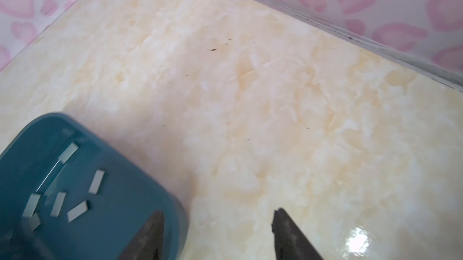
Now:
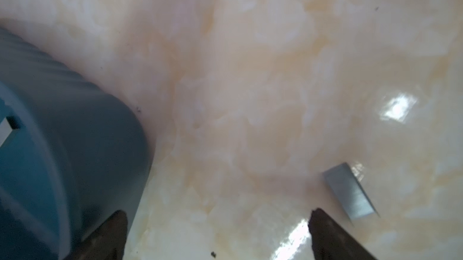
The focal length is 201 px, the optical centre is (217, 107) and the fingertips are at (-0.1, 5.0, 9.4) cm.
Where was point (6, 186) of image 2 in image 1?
[57, 256]
